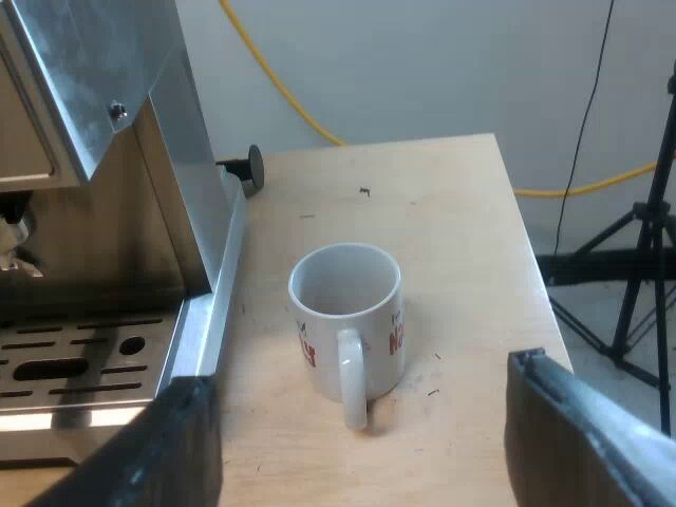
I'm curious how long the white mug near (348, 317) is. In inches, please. 5 in
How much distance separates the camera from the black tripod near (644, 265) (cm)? 127 cm
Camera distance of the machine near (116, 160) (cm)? 45 cm
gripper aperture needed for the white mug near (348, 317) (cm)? 8 cm
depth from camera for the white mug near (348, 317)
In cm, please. 43 cm
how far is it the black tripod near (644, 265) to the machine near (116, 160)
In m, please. 1.11 m
